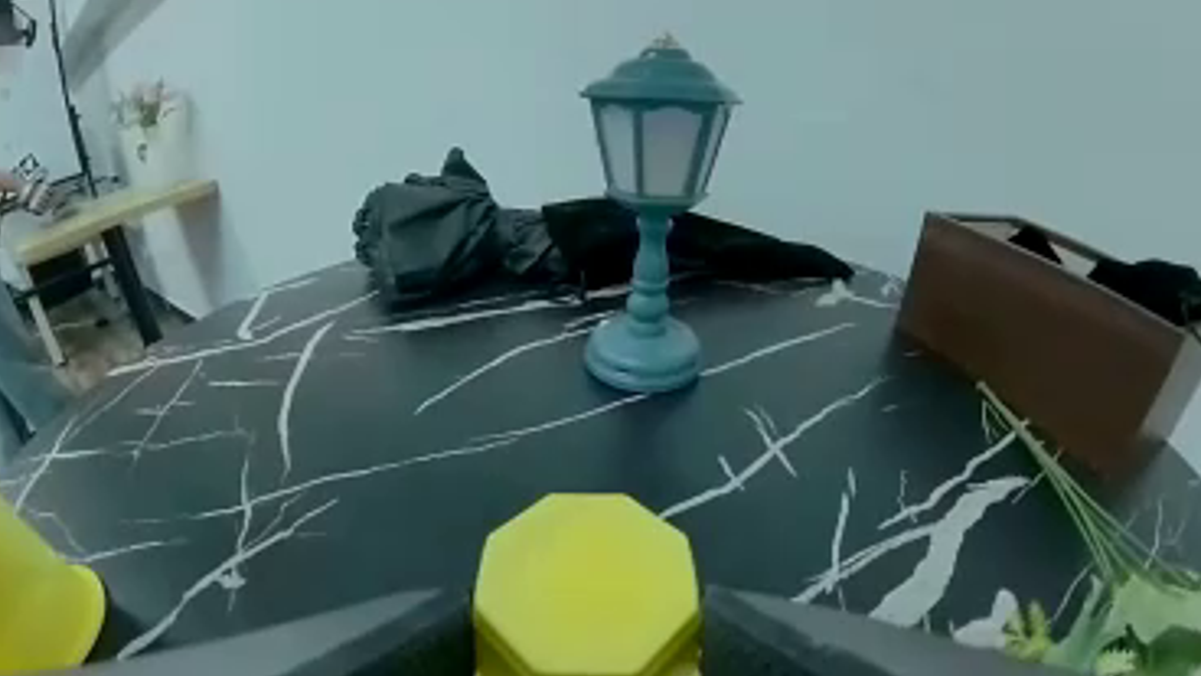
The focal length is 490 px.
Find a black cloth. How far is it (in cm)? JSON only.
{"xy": [432, 236], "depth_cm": 39.9}
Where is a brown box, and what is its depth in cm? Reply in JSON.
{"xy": [974, 295], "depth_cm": 28.5}
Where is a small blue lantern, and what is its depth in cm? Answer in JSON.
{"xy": [664, 109], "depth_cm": 21.2}
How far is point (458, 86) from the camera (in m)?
0.685
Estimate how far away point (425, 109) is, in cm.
73.6
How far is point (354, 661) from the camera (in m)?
0.069
